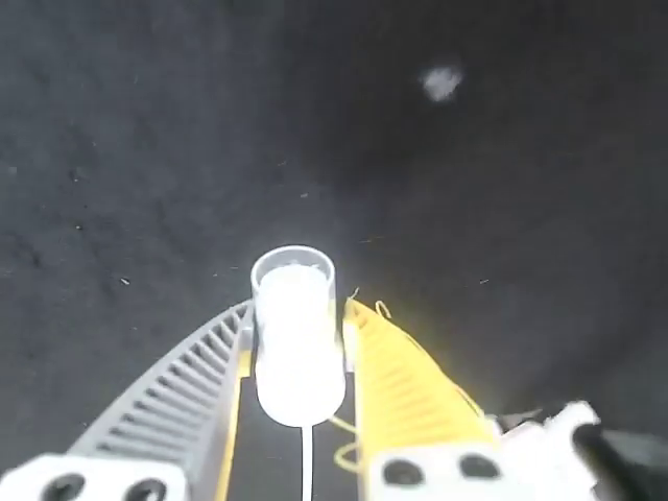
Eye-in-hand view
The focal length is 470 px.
When the spot at pixel [276, 391] and the spot at pixel [207, 73] are compared by camera distance, the farther is the spot at pixel [207, 73].
The distance from the camera to the spot at pixel [577, 209] is 0.19 m.
The actual distance between the spot at pixel [558, 145] and the spot at pixel [279, 391] is close to 0.14 m.
Along the camera's viewing axis, the spot at pixel [279, 391] is 0.12 m out.
Relative to the camera, the spot at pixel [515, 416] sits at a depth of 0.26 m.
The spot at pixel [286, 262] lies at roughly 0.13 m from the camera.
From the viewpoint of this photo, the spot at pixel [558, 145] is 0.18 m away.
